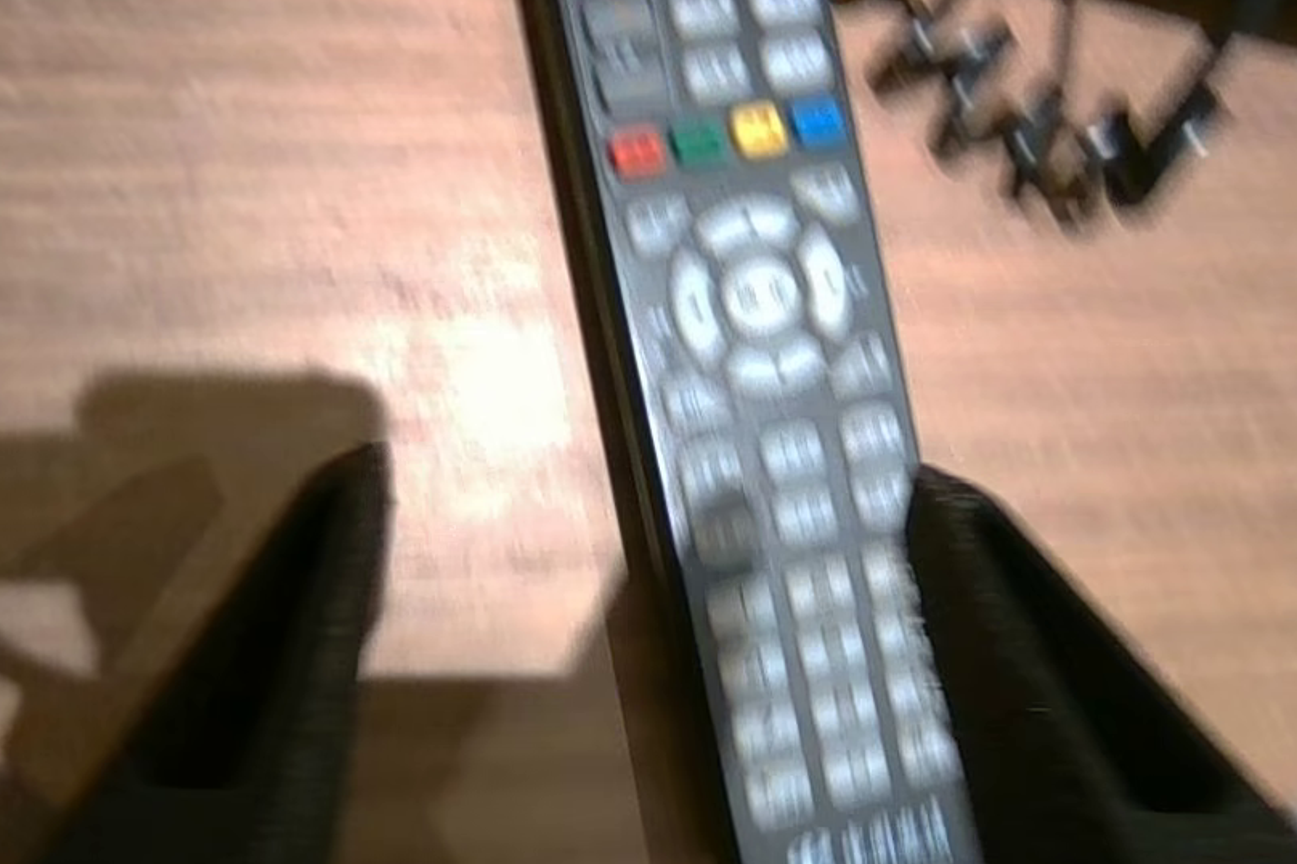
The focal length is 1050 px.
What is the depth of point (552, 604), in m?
0.193
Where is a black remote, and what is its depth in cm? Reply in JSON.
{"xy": [772, 395], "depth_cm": 17.7}
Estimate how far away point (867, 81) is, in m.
0.197
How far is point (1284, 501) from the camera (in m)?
0.228
